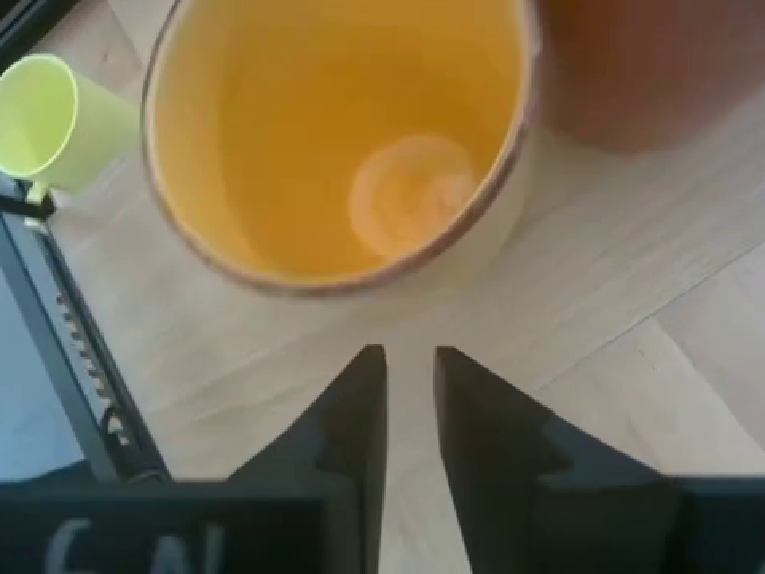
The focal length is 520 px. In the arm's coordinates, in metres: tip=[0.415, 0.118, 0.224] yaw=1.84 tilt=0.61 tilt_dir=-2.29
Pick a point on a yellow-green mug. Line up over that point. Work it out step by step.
Yellow-green mug: at (43, 117)
Going straight down, the gripper lands at: (484, 371)
Gap right in the picture ≈ -0.330 m
Gap up in the picture ≈ 0.183 m
Picture right, in the arm's axes = (cos(yaw), sin(yaw)) = (cos(1.84), sin(1.84)) = (-0.266, 0.964)
Picture up, in the arm's axes = (-sin(yaw), cos(yaw)) = (-0.964, -0.266)
Move = gap right × picture right + gap up × picture up = -0.330 × (-0.266, 0.964) + 0.183 × (-0.964, -0.266) = (-0.089, -0.367) m
New position = tip + move = (0.415, 0.118) + (-0.089, -0.367) = (0.326, -0.249) m
Length of the move = √((-0.089)² + (-0.367)²) = 0.378 m
Already lined up (within 0.02 m)? 0.378 ≥ 0.02, so no
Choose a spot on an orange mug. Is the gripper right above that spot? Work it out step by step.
Orange mug: at (338, 144)
Going straight down, the gripper lands at: (484, 371)
Gap right in the picture ≈ -0.040 m
Gap up in the picture ≈ 0.075 m
Picture right, in the arm's axes = (cos(yaw), sin(yaw)) = (cos(1.84), sin(1.84)) = (-0.266, 0.964)
Picture up, in the arm's axes = (-sin(yaw), cos(yaw)) = (-0.964, -0.266)
Move = gap right × picture right + gap up × picture up = -0.040 × (-0.266, 0.964) + 0.075 × (-0.964, -0.266) = (-0.062, -0.059) m
New position = tip + move = (0.415, 0.118) + (-0.062, -0.059) = (0.353, 0.059) m
Length of the move = √((-0.062)² + (-0.059)²) = 0.086 m
Lined up (within 0.02 m)? 0.086 ≥ 0.02, so no
